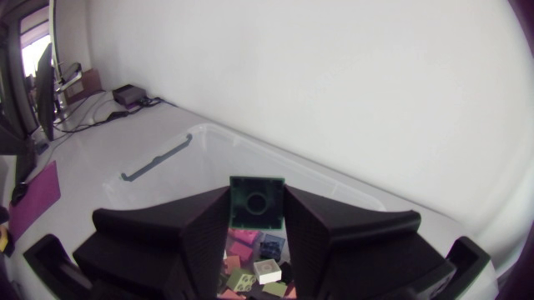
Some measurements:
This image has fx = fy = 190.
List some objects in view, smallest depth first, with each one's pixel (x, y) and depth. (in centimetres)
1. pink plastic block: [291, 293], 20.0 cm
2. white plastic block: [267, 271], 21.5 cm
3. pink plastic block: [232, 262], 24.1 cm
4. pink plastic block: [244, 252], 25.5 cm
5. clear plastic bin: [214, 153], 27.0 cm
6. pink plastic block: [247, 237], 27.1 cm
7. black box: [128, 94], 71.2 cm

